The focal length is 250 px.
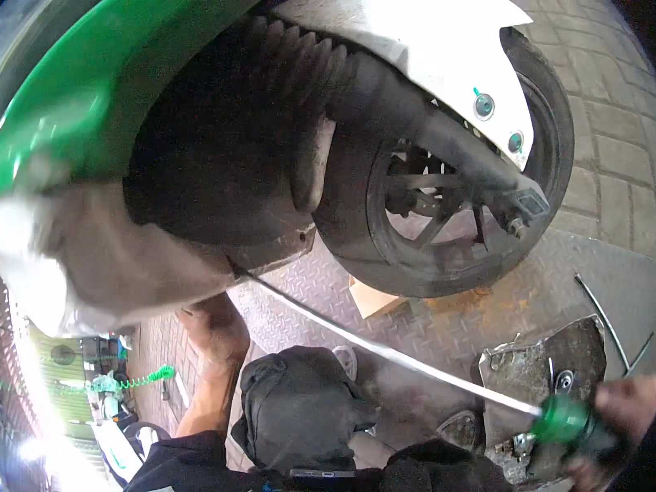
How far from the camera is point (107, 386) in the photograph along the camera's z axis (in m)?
3.696

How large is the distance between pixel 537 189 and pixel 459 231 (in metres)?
0.335

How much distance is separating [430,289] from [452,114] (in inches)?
12.09

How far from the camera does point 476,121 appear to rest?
0.139 m

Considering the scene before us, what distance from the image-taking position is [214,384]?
260mm

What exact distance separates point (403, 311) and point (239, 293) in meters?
0.728

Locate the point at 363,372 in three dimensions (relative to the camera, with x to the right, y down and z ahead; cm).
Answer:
(9.4, 31.9, 57.7)

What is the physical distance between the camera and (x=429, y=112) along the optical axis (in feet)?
0.474

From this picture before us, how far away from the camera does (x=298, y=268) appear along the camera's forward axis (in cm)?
81.3

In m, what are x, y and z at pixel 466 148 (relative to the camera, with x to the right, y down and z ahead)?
(0.108, -0.074, 0.163)

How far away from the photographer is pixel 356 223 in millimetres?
291

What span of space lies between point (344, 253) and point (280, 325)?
0.596m

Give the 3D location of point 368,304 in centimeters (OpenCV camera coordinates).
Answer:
(8.9, 12.6, 52.9)

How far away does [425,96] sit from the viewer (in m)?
0.139

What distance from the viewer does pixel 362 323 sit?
61.7 centimetres

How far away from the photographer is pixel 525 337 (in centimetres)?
35.5

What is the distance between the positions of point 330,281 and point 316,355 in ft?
1.534
